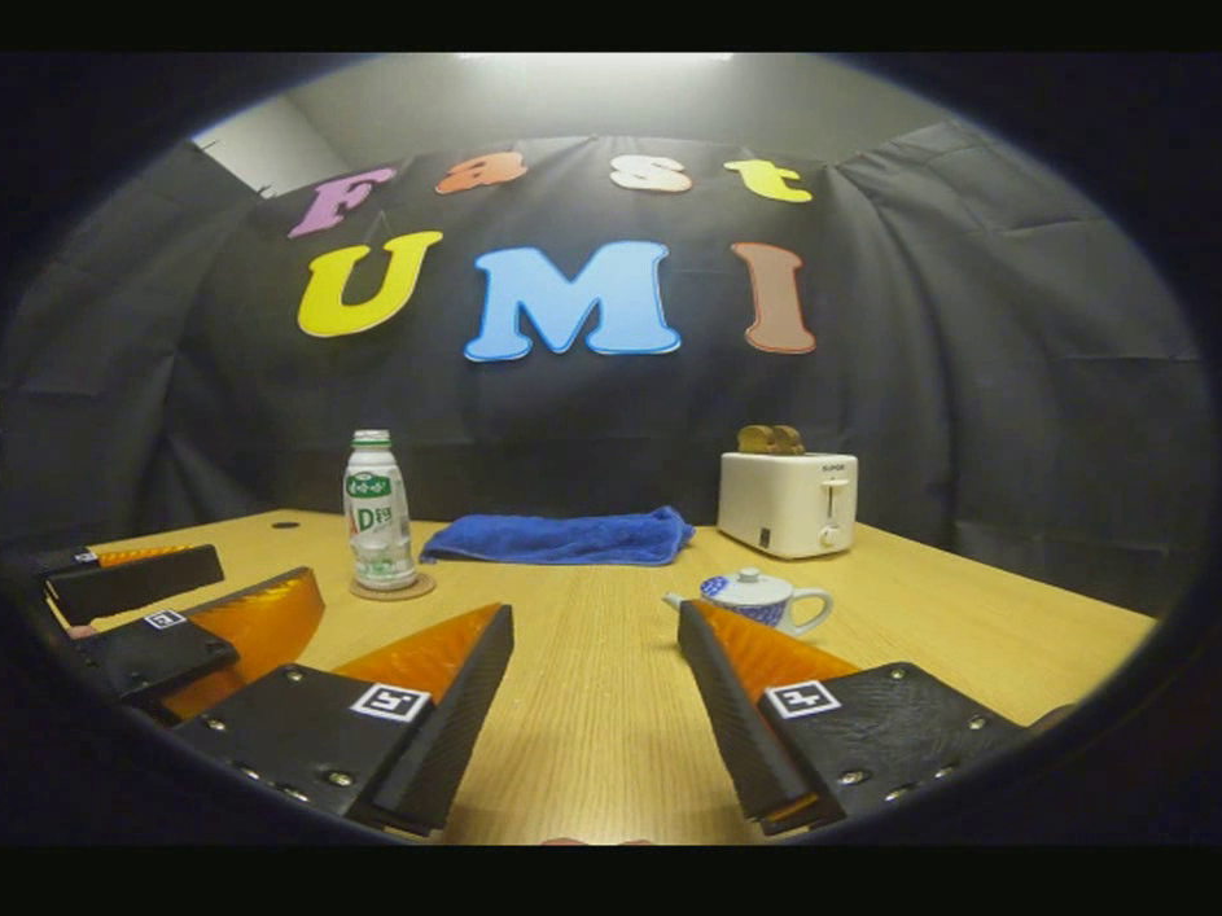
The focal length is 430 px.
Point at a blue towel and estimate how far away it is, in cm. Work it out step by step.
Pixel: (559, 538)
Edges: (434, 536), (692, 536)
Size in pixels = 692 - 434 = 258 px
Real size ≈ 34.7 cm
Distance from the camera = focal length · real size / size in pixels = 430 · 34.7 / 258 = 57.8 cm
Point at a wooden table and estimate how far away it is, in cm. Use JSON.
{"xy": [592, 683], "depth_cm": 23.8}
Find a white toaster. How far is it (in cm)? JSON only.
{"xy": [785, 502], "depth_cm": 45.8}
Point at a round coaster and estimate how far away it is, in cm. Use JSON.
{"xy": [391, 588], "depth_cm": 39.2}
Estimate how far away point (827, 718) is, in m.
0.060
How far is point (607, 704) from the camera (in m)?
0.213
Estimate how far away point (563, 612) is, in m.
0.359
